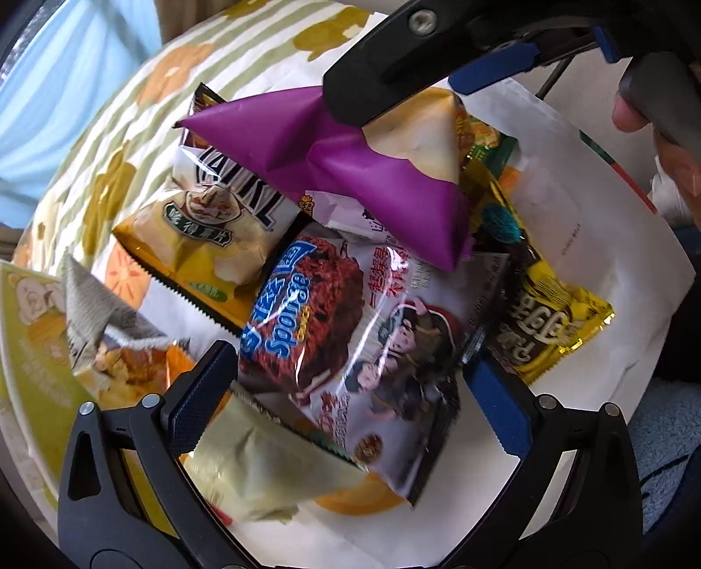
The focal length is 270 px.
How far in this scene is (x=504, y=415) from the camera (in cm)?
7.0

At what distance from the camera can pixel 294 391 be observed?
101 mm

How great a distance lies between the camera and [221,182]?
11.2cm

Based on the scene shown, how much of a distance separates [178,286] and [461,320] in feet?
0.462

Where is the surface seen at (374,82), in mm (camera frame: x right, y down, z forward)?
(5, -37, 45)

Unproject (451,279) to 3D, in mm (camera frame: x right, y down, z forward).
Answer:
(39, 4, 100)

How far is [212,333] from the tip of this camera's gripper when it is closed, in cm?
10.4

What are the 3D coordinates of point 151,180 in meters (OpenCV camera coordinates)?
(-0.396, -0.177, 0.412)

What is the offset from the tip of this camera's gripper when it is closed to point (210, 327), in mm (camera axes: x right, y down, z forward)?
(-98, 7, 39)

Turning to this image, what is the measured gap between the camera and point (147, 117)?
0.476m

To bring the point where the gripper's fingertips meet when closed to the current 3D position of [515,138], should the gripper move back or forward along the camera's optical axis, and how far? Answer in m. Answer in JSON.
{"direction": "forward", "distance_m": 0.025}

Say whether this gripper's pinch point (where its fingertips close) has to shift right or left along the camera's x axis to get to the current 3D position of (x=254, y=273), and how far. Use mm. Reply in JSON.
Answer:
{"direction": "left", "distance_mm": 49}

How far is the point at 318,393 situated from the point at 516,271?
0.097 m

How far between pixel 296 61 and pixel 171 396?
614mm

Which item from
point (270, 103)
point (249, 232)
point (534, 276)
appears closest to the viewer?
point (270, 103)

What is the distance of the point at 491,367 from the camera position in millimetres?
86

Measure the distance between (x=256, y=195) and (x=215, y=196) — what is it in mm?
20

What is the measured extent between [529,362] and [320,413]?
0.336 feet

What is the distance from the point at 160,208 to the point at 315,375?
0.363 feet

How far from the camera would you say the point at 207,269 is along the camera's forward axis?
0.419ft

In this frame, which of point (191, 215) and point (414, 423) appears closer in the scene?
point (414, 423)

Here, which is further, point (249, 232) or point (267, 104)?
point (249, 232)

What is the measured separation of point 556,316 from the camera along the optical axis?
0.316 feet

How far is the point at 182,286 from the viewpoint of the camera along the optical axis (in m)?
0.128

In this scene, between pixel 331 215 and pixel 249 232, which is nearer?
pixel 331 215

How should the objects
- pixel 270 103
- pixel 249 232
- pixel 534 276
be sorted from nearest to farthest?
pixel 270 103
pixel 534 276
pixel 249 232

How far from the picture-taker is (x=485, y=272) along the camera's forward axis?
0.102 meters
